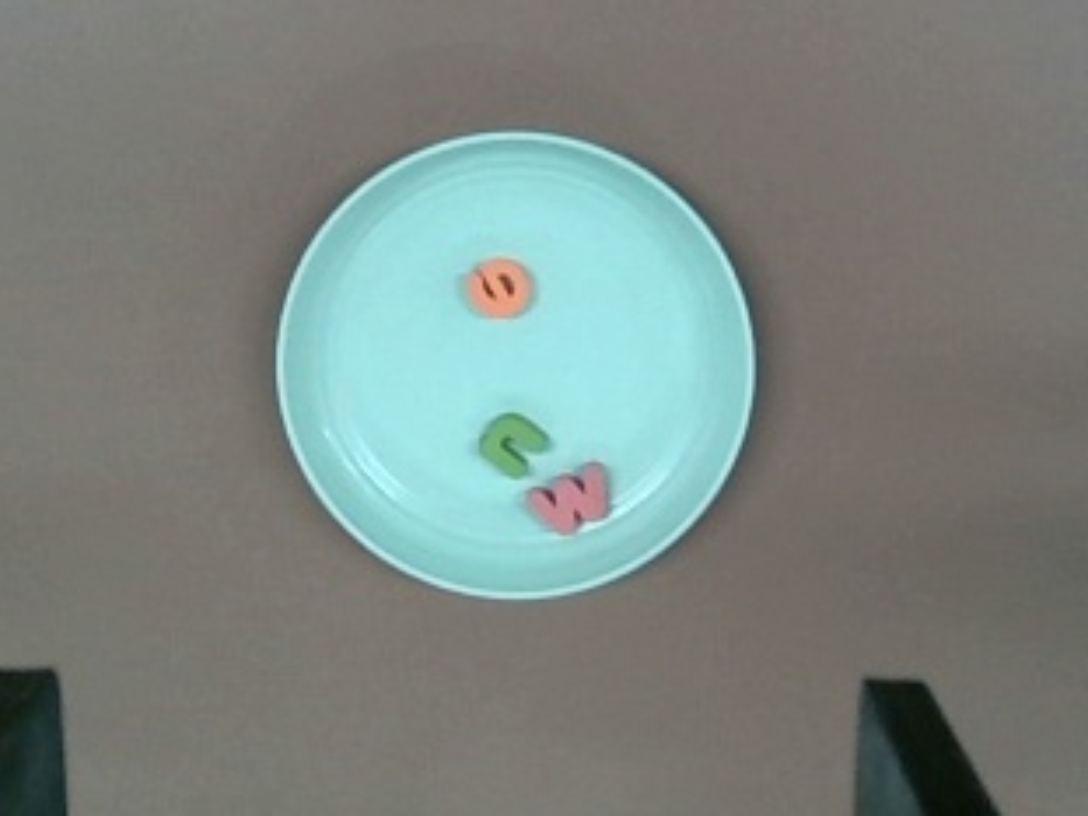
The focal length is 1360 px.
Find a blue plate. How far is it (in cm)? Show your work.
Location: (627, 358)
Edge pixels: (278, 365), (753, 365)
Span in pixels = 753 - 278 = 475 px
Actual span ≈ 19.8 cm
Depth = focal length · actual span / span in pixels = 1360 · 19.8 / 475 = 56.7 cm
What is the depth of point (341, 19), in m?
0.57
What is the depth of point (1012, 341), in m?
0.58
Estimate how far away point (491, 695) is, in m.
0.61
